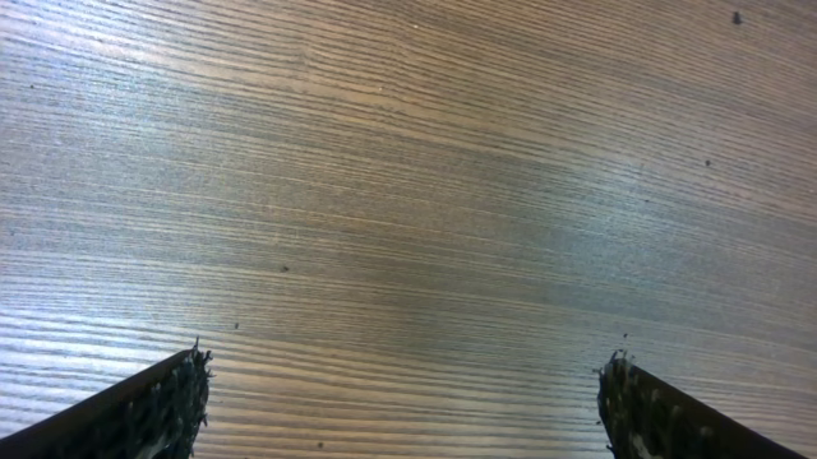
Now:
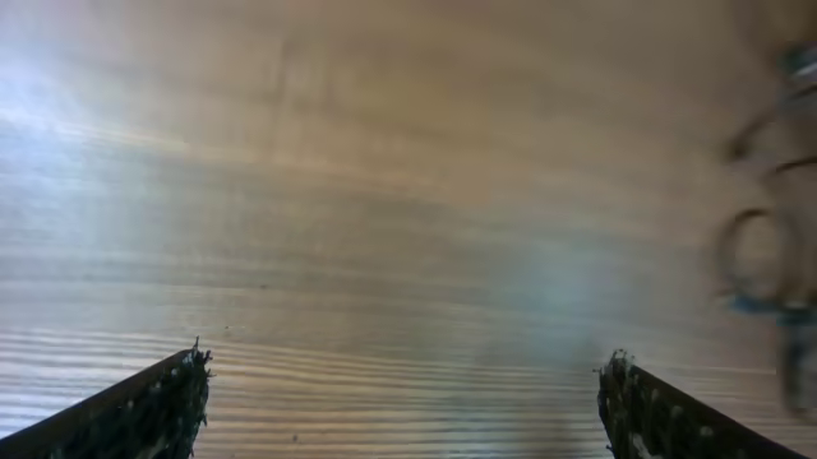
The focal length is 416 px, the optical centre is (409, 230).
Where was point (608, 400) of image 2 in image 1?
on the gripper
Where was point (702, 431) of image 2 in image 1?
on the gripper
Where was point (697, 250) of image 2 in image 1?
out of view
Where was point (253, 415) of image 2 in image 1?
[270, 417]
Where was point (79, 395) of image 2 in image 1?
[65, 384]
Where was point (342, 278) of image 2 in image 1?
[387, 268]
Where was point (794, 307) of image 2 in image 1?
out of view
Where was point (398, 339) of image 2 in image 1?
[451, 345]
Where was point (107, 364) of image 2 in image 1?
[95, 352]
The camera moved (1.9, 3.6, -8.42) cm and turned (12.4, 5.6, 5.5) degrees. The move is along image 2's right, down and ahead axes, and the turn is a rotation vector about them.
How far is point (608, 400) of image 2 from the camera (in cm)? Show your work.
Match in image 1: it moves with the camera, so can't triangulate
Estimated depth ≈ 9.3 cm
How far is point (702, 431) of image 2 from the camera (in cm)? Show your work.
Match in image 1: it moves with the camera, so can't triangulate
Estimated depth ≈ 6.5 cm
